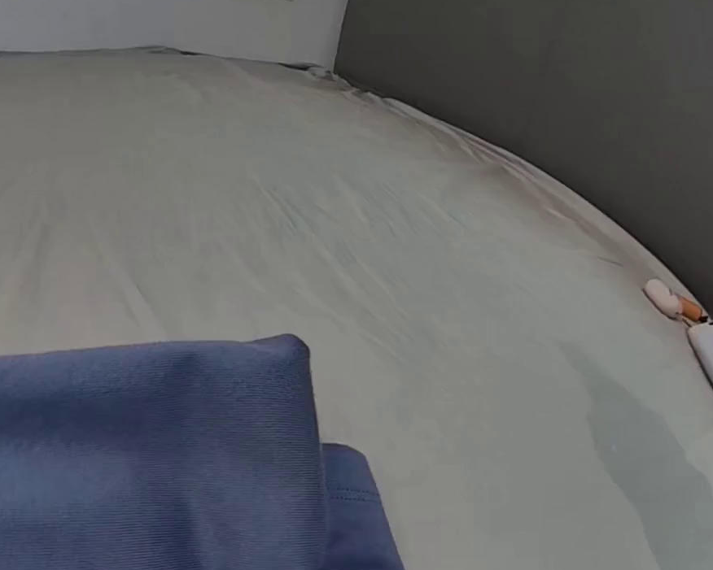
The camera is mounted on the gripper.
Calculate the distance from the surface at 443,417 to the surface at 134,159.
approximately 305 millimetres
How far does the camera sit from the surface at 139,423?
approximately 114 millimetres
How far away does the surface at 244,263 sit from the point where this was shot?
approximately 250 millimetres
